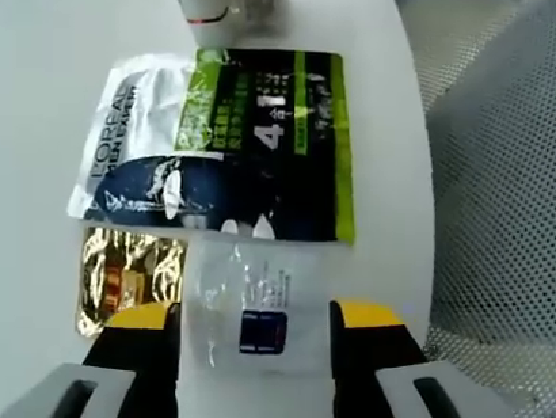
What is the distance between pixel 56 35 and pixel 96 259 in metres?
0.23

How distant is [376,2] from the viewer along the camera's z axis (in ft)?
0.61

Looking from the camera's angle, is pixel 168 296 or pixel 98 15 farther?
pixel 98 15

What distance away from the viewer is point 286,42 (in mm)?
170

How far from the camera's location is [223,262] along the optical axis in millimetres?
138

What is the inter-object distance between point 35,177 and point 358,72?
23.0 cm

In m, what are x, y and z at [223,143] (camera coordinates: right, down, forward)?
(-0.029, -0.035, 0.149)

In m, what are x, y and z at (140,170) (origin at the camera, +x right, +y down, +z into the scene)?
(-0.076, -0.020, 0.145)

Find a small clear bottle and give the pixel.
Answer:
[246, 312]

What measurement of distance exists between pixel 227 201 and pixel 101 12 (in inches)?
8.81

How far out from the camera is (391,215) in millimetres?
147

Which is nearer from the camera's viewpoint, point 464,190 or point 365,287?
point 365,287

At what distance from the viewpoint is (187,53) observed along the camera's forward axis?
0.17m

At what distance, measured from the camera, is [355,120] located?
0.520 feet

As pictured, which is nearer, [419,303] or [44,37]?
[419,303]

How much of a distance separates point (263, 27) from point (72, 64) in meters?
0.16

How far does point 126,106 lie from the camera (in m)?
0.15

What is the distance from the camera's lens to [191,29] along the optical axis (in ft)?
0.47
